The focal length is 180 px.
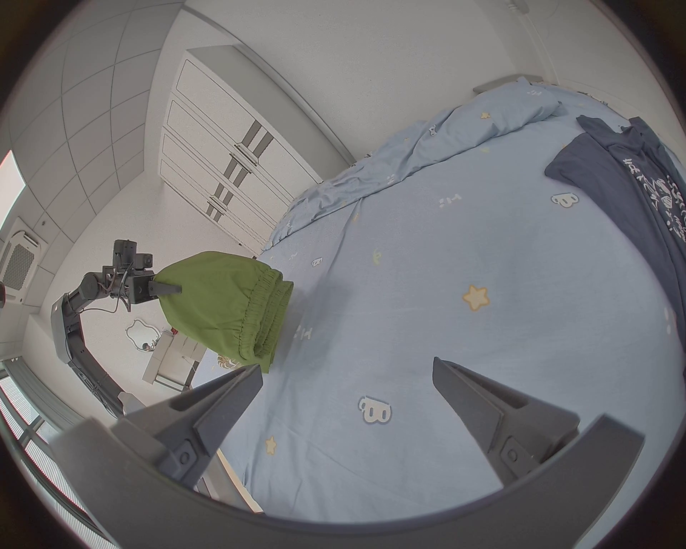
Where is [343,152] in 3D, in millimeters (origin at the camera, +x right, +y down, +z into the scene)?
(12, -1102, 1485)

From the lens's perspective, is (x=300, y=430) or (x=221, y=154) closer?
(x=300, y=430)

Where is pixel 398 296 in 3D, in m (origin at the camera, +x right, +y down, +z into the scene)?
(0.094, 0.036, 0.300)

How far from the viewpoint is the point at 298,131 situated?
3.796 ft

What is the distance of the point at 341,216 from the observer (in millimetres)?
678

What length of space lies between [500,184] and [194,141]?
6.710 ft

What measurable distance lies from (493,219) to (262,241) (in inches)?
87.65

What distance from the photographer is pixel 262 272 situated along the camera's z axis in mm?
347

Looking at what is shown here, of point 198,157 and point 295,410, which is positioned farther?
point 198,157

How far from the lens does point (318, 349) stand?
0.345 metres

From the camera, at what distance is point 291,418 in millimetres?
277

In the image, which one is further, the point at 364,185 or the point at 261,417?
the point at 364,185

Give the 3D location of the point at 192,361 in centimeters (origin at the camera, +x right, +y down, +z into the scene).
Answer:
(-255.3, 147.6, 244.2)

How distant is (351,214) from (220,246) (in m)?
2.293

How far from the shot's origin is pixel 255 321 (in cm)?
31.0

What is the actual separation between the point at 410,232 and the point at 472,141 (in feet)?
1.233

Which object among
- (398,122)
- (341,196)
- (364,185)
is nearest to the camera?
(364,185)

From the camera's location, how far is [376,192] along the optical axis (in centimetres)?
61.0

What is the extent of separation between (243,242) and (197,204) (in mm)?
757

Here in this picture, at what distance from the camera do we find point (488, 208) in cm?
26.8

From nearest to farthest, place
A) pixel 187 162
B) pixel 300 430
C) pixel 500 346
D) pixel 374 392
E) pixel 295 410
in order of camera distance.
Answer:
pixel 500 346 < pixel 374 392 < pixel 300 430 < pixel 295 410 < pixel 187 162

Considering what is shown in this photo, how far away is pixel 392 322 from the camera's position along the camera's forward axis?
27.8cm

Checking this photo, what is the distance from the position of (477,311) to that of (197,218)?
2831 millimetres
